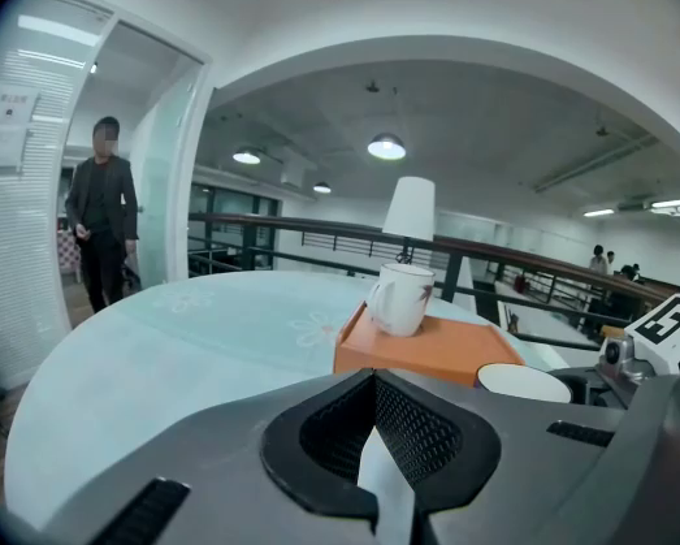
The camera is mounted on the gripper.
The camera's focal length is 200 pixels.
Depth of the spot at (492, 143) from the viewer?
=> 2.78 metres
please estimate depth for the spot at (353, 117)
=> 3.05 metres
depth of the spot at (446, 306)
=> 0.59 metres
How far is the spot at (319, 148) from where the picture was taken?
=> 4.51 metres
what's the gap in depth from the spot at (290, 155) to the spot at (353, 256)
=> 2.22 metres
